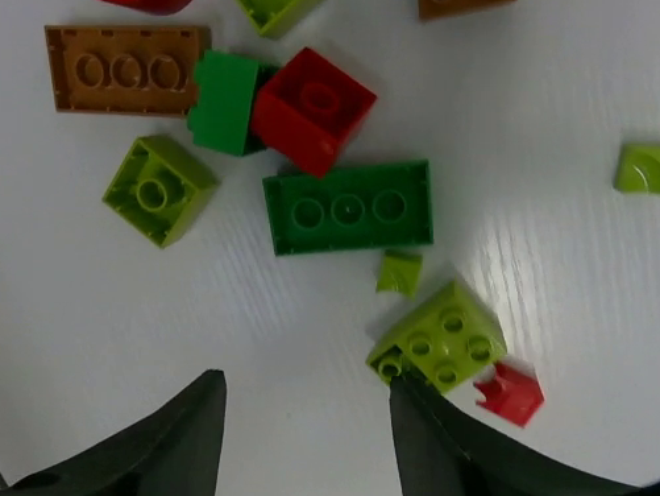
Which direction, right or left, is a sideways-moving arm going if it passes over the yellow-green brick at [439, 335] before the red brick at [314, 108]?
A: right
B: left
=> B
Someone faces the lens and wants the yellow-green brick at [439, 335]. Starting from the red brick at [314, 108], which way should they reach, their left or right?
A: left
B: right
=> A
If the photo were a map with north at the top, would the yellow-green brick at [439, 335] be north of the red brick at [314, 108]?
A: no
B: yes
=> A
